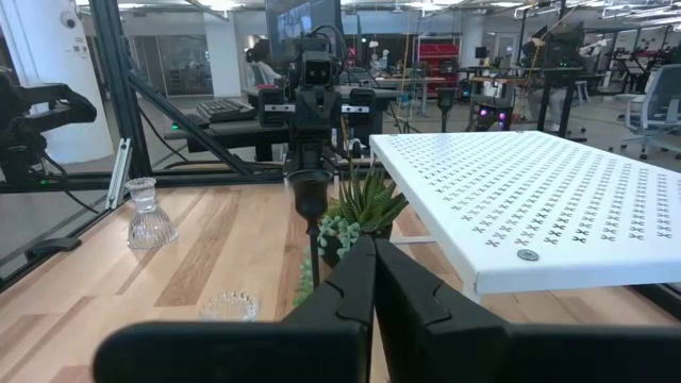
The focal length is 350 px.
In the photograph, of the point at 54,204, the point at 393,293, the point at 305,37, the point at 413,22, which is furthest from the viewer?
the point at 413,22

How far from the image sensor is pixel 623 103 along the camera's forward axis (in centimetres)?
415.7

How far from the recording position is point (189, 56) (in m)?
3.561

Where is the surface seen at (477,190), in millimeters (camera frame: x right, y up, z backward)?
(106, 3, -270)

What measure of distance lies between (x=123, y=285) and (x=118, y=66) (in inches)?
17.45

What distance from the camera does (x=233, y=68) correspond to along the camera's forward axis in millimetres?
3631

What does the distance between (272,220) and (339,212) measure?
193 mm

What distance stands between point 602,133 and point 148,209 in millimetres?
4812

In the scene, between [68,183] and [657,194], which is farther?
[68,183]

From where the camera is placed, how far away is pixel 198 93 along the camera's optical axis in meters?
3.664

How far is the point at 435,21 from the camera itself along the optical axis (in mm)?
3834

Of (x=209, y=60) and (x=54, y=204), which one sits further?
(x=209, y=60)

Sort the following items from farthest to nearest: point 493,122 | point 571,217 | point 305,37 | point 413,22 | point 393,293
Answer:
point 413,22 > point 493,122 > point 305,37 > point 571,217 > point 393,293

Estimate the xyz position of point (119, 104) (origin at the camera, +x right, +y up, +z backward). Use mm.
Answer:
(-423, 171, -657)

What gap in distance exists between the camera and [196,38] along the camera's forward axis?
3521 mm

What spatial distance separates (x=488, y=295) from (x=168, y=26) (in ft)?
13.333

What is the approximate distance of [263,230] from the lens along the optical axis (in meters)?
0.533

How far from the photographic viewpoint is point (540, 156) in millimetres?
348

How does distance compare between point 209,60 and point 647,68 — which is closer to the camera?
point 209,60

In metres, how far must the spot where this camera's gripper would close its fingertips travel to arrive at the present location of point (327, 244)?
0.283

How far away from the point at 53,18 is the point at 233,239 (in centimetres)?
305.8

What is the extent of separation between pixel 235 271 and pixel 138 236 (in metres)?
0.171

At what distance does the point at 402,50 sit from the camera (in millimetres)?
3872

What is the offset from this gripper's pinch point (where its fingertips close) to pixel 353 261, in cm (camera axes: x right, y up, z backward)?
(-0.7, 0.2, 2.3)

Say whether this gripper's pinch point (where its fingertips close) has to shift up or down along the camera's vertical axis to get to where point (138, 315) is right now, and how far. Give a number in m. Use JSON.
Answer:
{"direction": "down", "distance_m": 0.107}

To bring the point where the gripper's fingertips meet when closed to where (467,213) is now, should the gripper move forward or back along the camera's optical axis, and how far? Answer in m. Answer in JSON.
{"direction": "forward", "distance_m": 0.127}

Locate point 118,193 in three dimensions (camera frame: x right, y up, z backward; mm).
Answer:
(-414, 2, -640)
